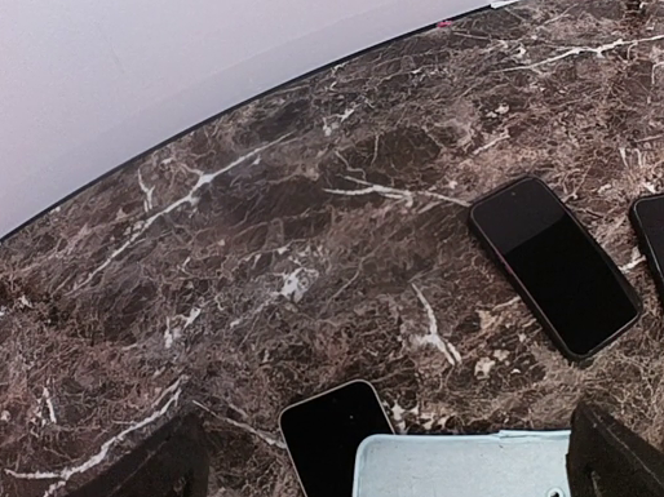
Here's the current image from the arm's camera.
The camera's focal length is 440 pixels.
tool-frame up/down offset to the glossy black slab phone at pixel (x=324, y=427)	Down 15.6cm.
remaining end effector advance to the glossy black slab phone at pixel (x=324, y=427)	12.3cm.
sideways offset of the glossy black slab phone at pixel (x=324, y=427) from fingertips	Left 3.9cm.
